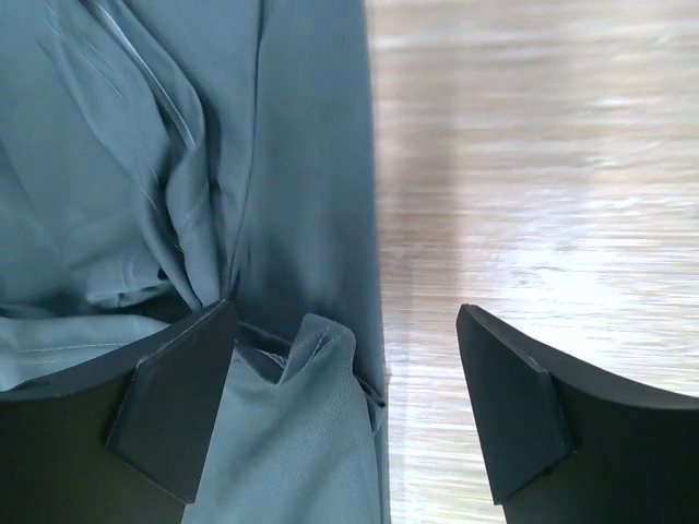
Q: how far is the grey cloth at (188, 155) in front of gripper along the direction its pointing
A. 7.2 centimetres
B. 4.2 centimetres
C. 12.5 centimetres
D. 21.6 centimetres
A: A
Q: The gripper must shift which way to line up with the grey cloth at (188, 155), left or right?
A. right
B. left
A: B
